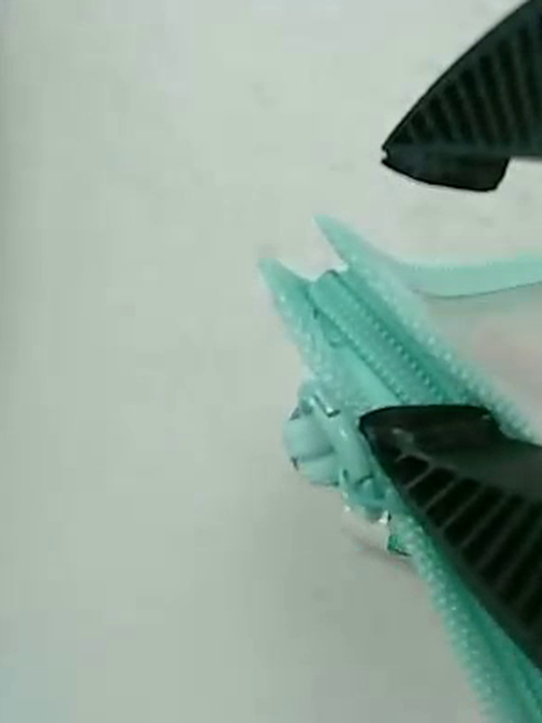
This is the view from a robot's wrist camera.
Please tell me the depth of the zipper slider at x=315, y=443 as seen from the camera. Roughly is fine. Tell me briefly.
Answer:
I'd estimate 16 centimeters.
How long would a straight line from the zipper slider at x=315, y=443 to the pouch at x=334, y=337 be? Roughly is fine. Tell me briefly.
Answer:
That's roughly 2 centimeters.
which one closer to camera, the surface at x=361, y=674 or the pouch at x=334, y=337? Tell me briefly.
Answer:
Should be the pouch at x=334, y=337.
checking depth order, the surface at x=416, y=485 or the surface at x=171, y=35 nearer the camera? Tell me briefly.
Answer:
The surface at x=416, y=485 is nearer the lens.
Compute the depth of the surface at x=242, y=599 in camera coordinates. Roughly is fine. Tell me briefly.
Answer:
30 centimeters, roughly.
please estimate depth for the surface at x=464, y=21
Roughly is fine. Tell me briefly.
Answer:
Approximately 26 centimeters.
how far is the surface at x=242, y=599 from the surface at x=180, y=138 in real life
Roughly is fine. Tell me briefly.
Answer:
They're about 17 centimeters apart.
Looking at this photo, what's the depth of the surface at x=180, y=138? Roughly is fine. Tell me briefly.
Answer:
The depth is 29 centimeters.
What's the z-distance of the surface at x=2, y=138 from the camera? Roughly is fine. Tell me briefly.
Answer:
It's about 31 centimeters away.
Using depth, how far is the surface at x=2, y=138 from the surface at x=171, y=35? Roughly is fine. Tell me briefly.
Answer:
It's about 7 centimeters.
